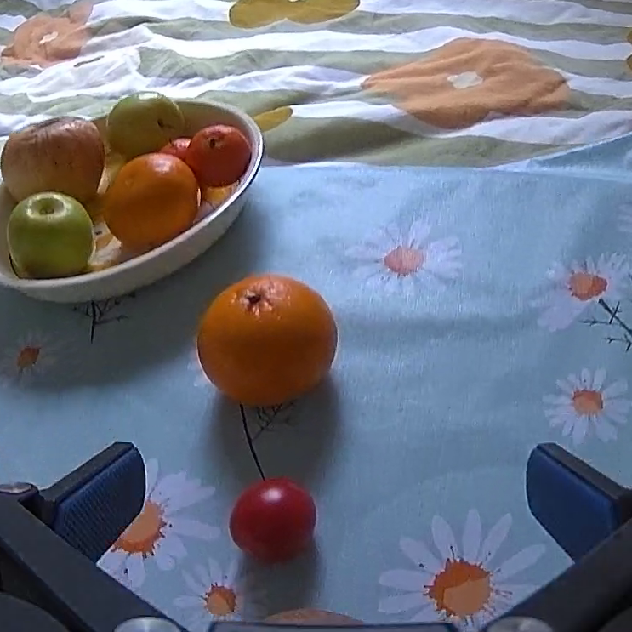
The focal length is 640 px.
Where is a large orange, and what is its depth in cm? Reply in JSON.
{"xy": [268, 332], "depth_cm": 26.2}
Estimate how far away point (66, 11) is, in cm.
133.3
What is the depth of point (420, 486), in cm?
25.1
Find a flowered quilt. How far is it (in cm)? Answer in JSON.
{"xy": [418, 66], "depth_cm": 90.1}
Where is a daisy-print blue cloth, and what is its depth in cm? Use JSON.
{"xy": [575, 297], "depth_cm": 31.1}
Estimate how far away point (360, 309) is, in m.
0.33
